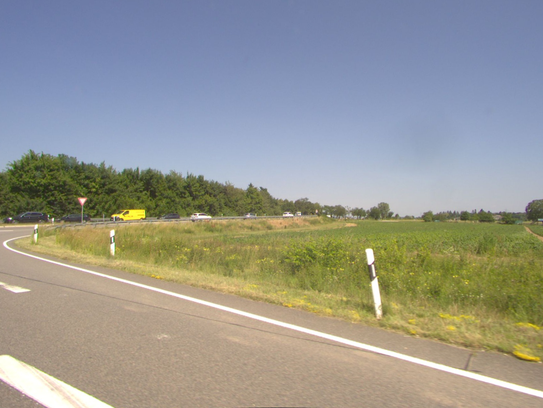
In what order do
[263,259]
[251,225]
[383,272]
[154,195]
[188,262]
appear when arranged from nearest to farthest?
[383,272] → [263,259] → [188,262] → [251,225] → [154,195]

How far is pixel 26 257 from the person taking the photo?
39.5ft

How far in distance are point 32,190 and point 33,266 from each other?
5094cm

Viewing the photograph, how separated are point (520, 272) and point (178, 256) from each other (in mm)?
10194

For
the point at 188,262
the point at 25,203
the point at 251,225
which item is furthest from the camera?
the point at 251,225

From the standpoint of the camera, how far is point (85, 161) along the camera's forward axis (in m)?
58.3

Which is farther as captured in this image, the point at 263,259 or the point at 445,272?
the point at 263,259

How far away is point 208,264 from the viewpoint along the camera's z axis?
1016 centimetres

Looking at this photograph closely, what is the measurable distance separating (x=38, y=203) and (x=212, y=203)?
35.1 m

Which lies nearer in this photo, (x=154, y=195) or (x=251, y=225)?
(x=251, y=225)

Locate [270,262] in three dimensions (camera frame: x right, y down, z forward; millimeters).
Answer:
(-10, 1763, 10371)

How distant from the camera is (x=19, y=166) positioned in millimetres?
48709

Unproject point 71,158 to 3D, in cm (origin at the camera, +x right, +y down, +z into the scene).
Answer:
(-3281, -703, 5517)

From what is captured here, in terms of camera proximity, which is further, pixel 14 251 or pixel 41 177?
pixel 41 177

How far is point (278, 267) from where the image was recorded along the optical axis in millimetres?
9409

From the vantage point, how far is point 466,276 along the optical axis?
7931 mm

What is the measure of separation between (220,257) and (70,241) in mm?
11647

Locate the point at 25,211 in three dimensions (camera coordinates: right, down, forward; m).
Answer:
(-35.16, 1.02, 48.21)

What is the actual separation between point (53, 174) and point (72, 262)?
4765 centimetres

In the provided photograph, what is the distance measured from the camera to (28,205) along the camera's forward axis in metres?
47.7

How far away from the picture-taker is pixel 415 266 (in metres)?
9.08

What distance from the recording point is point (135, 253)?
1484 cm

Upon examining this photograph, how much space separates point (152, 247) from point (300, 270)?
9080 mm
